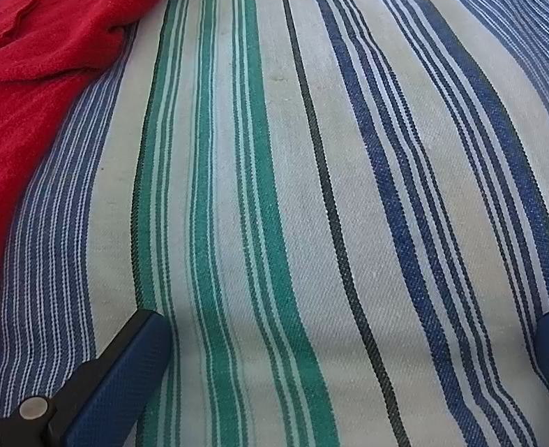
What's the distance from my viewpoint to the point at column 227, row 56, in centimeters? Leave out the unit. 15.7
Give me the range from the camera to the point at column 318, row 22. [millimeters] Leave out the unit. 157
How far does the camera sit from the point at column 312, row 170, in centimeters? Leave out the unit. 11.3
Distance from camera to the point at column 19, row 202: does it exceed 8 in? no
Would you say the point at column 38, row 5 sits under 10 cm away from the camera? no
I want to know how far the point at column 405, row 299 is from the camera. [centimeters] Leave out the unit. 9.1
